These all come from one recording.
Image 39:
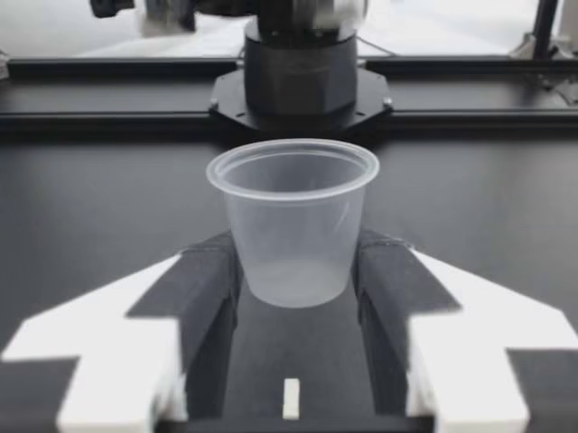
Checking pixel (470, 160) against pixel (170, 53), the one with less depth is pixel (470, 160).
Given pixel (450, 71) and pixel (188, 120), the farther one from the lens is pixel (450, 71).
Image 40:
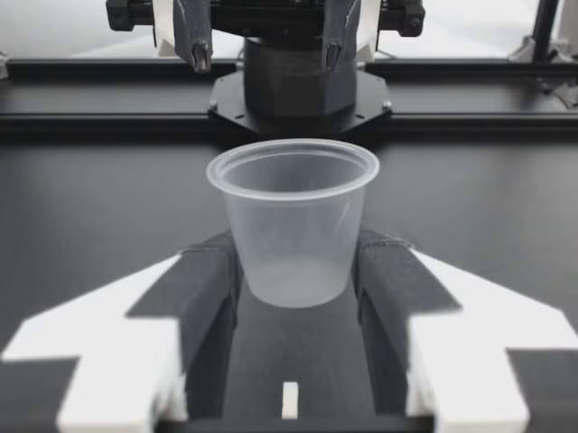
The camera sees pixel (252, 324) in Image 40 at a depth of 39 centimetres.
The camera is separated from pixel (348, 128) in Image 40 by 59 centimetres.
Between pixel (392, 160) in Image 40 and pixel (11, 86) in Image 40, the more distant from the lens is pixel (11, 86) in Image 40.
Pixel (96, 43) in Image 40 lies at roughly 86 centimetres from the camera.
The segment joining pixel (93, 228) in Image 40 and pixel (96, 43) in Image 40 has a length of 49 centimetres.
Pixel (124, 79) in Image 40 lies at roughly 75 centimetres from the camera.
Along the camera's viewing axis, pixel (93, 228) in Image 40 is 48 centimetres out.
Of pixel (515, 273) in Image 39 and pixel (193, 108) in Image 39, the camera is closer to pixel (515, 273) in Image 39.
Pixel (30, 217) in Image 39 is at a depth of 50 centimetres.
